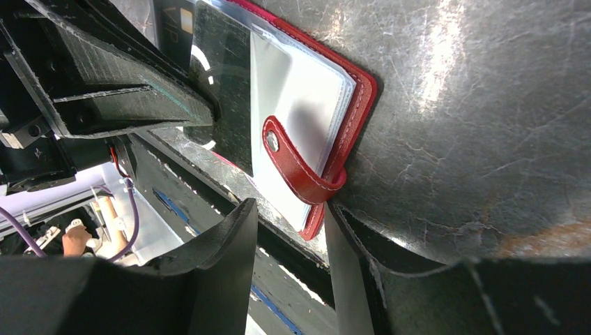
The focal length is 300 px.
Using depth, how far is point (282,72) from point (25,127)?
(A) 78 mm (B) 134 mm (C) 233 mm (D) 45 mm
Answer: (B)
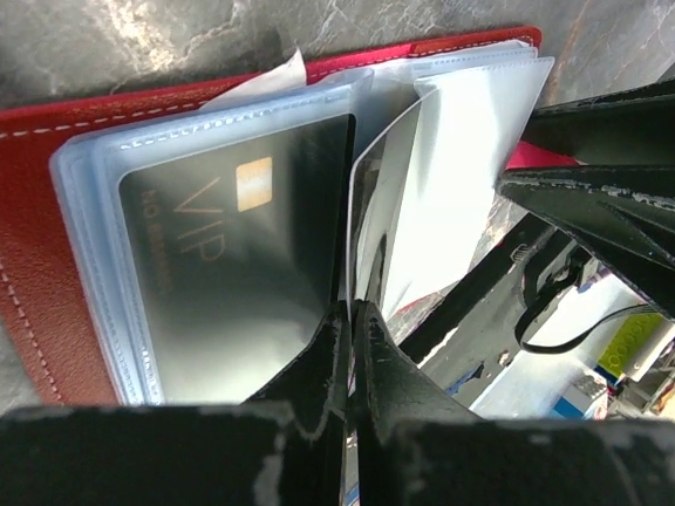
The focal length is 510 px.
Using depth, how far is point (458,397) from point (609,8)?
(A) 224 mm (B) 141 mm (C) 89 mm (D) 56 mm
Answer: (A)
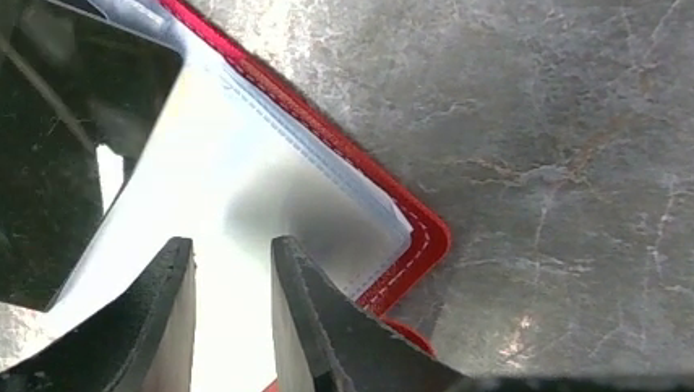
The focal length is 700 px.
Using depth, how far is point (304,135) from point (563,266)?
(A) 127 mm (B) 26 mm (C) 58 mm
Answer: (C)
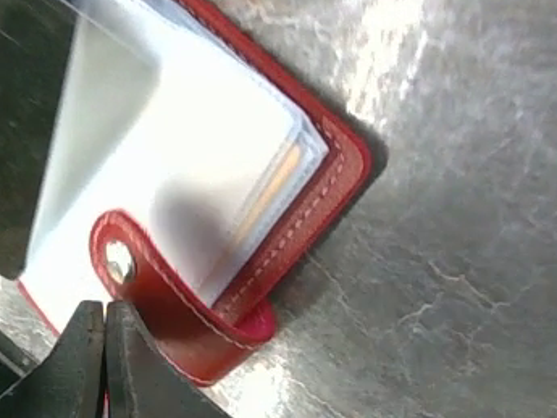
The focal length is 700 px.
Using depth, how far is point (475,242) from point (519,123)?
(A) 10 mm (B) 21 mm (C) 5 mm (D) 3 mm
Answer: (B)
